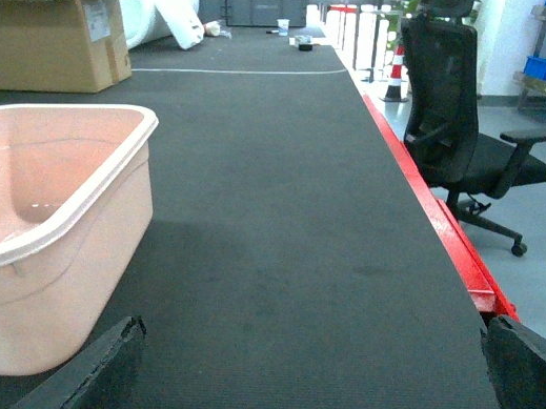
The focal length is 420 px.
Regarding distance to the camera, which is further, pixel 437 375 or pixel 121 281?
pixel 121 281

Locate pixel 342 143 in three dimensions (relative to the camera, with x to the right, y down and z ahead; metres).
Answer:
(0.143, -0.124, 0.878)

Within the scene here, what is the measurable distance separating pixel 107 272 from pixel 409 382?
29.5 cm

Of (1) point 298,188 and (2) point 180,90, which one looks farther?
(2) point 180,90

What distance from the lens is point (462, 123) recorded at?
1559 mm

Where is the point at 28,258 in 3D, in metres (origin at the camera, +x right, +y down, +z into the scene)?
(-0.160, 0.035, 0.274)

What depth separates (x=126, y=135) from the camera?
52.9 cm

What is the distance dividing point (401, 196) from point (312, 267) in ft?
0.812

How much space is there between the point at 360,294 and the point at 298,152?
1.421 ft

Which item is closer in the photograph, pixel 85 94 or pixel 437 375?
pixel 437 375

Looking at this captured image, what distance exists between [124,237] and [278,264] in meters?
0.174

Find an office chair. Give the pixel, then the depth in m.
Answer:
(461, 129), 1.569 m

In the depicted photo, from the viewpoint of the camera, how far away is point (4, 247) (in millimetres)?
257

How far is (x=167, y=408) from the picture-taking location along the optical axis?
1.065 feet

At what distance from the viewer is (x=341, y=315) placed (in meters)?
0.414

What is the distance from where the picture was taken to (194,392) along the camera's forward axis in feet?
1.103

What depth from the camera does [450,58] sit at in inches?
58.70

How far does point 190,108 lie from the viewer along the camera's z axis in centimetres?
109.3
